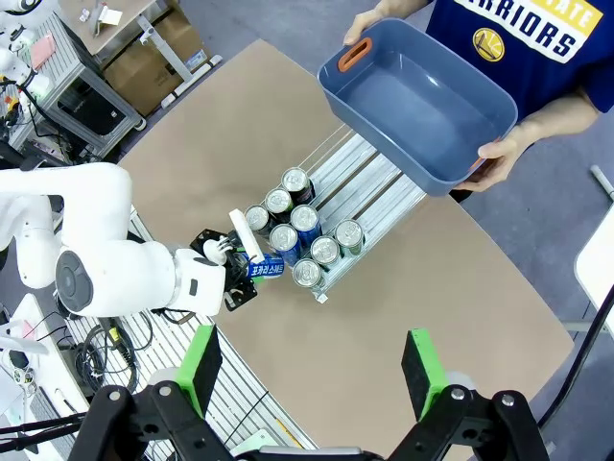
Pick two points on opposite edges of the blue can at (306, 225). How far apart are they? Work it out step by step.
Physical size: about 4.4 cm
Opposite edges: (297, 230), (319, 220)
Size in pixels = sqrt((319 - 297)^2 + (230 - 220)^2) = 24 px
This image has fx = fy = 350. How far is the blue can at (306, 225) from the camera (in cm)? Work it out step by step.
Depth = focal length * physical size / size in pixels = 350 * 4.4 / 24 = 64.2 cm
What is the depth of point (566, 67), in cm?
39.2
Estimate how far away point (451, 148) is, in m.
0.519
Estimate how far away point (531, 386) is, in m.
0.623
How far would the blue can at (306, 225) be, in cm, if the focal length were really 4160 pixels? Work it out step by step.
Depth = focal length * physical size / size in pixels = 4160 * 4.4 / 24 = 762.7 cm
